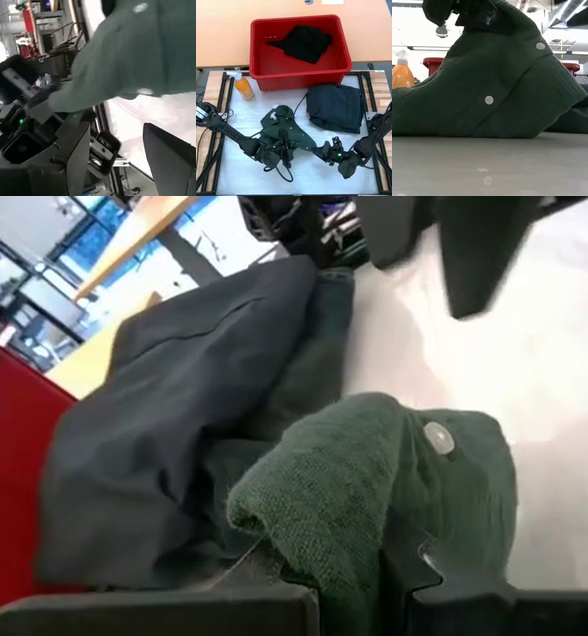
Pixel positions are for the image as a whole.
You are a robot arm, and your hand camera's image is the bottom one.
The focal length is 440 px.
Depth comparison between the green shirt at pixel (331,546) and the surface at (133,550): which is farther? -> the surface at (133,550)
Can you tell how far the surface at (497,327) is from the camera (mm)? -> 317 mm
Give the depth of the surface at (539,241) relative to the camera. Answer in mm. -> 342 mm
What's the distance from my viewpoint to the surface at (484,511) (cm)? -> 13 cm
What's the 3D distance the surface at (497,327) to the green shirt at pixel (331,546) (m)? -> 0.30 m
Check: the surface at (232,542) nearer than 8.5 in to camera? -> nope
